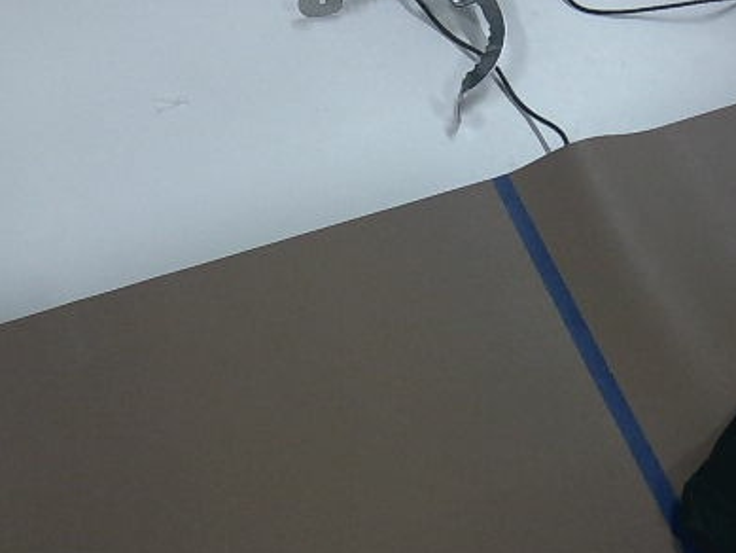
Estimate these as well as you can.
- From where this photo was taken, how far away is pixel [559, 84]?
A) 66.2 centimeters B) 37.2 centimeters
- A
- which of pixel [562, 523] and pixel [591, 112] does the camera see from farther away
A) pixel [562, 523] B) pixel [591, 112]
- B
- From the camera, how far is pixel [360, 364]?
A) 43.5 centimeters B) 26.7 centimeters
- A
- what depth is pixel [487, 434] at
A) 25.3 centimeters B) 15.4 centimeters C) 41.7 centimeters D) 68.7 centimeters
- C
